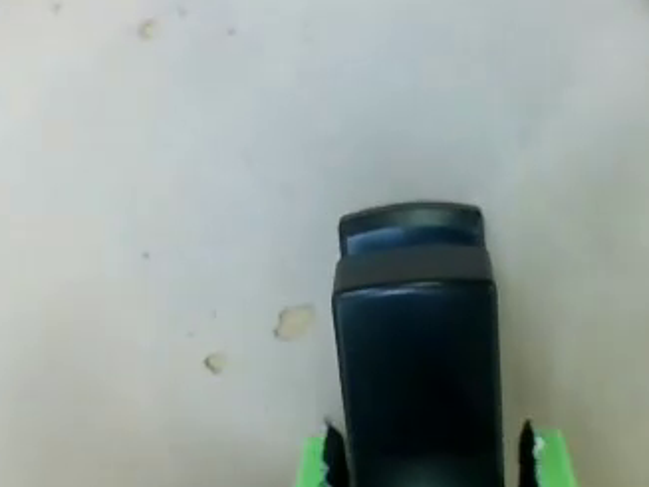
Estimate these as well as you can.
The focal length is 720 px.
[INFO] the surface at 151,328 to the surface at 546,76 dist: 4.4 inches
[INFO] the surface at 304,34 distance to camera: 6.4 inches
[INFO] the surface at 34,261 camera range: 7.0 inches
